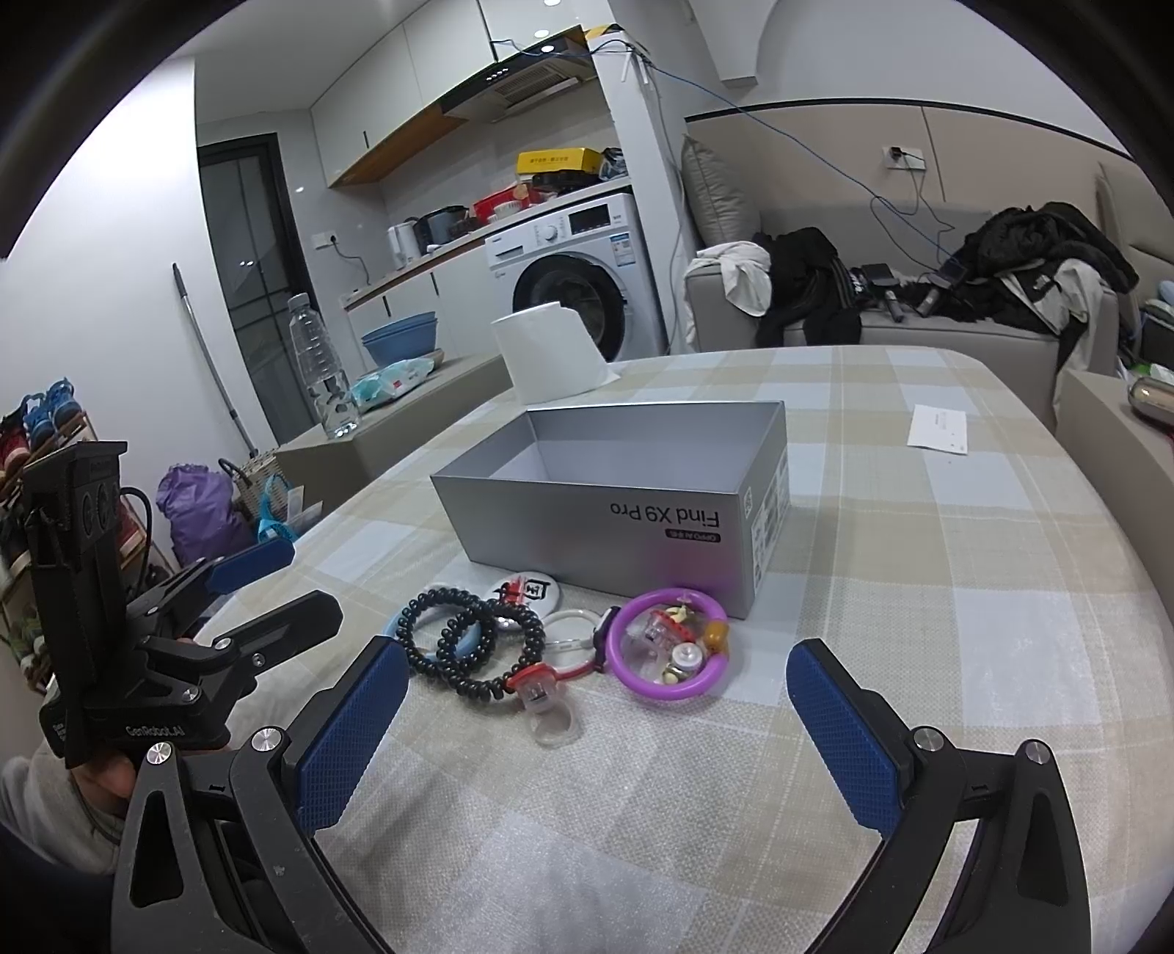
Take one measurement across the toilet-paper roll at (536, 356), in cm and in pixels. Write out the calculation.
Actual size ~ 11.6 cm
Endpoints: (507, 368), (590, 337)
Size in pixels = sqrt((590 - 507)**2 + (368 - 337)**2) = 89 px
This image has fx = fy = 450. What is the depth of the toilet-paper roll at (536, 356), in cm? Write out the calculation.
Distance from the camera = focal length * actual size / size in pixels = 450 * 11.6 / 89 = 58.7 cm
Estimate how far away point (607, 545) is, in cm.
20.9
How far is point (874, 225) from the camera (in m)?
1.147
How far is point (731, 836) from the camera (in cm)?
11.0
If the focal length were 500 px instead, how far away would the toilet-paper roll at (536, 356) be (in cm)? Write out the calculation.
Distance from the camera = focal length * actual size / size in pixels = 500 * 11.6 / 89 = 65.2 cm
